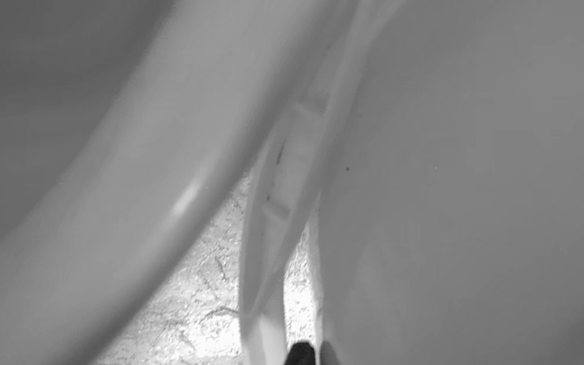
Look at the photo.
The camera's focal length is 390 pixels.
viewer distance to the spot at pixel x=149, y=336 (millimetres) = 225
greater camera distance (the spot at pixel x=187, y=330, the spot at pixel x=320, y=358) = spot at pixel x=187, y=330
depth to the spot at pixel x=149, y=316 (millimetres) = 223
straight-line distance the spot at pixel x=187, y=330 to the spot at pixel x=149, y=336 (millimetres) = 19
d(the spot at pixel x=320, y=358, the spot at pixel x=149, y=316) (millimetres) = 137
